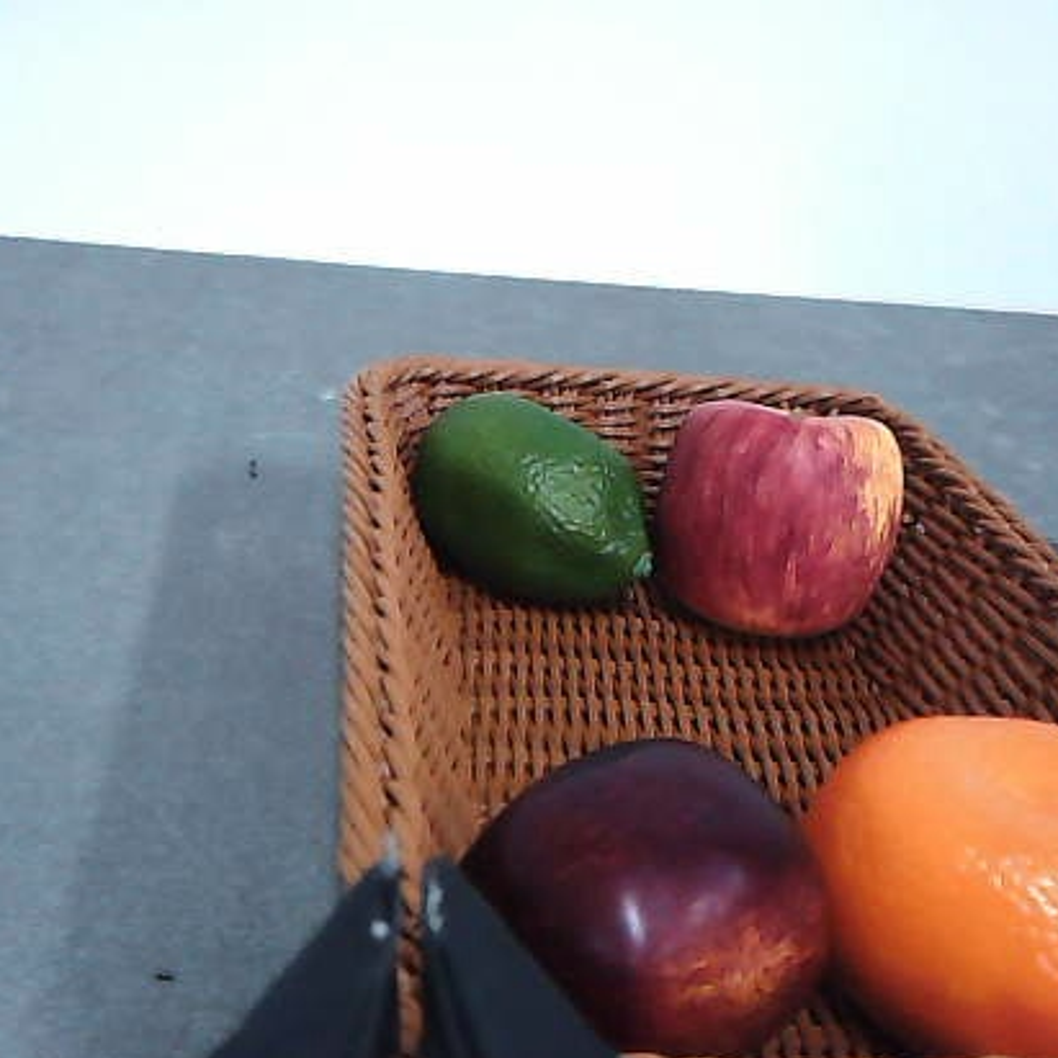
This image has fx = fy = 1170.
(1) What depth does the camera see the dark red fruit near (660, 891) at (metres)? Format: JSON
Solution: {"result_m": 0.199}
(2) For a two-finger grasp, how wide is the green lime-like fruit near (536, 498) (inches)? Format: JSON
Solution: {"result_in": 2.3}
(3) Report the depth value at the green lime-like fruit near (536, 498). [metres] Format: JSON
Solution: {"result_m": 0.346}
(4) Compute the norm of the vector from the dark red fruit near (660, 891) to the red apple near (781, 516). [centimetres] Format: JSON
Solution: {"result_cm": 16.5}
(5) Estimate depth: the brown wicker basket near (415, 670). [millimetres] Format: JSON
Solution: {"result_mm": 258}
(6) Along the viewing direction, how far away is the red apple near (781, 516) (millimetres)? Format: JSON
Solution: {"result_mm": 332}
